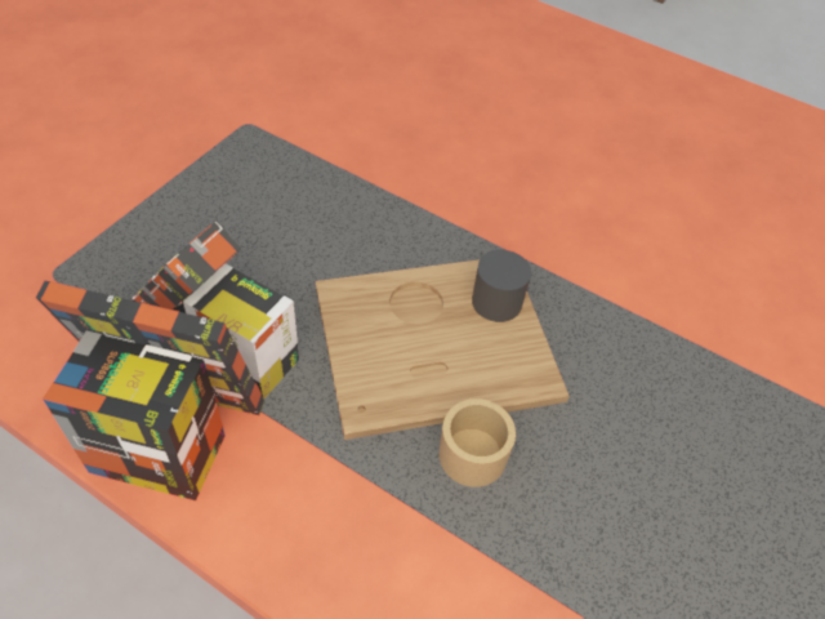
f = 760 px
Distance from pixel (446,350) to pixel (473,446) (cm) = 8
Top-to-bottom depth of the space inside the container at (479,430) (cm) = 3
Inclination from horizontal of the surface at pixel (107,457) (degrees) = 90
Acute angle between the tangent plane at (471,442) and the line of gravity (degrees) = 90
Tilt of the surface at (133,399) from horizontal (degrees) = 0
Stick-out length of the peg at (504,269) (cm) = 4
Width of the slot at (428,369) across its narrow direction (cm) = 1
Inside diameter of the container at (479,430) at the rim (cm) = 4
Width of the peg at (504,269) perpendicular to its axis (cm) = 4
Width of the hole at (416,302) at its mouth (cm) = 4
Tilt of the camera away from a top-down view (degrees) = 38
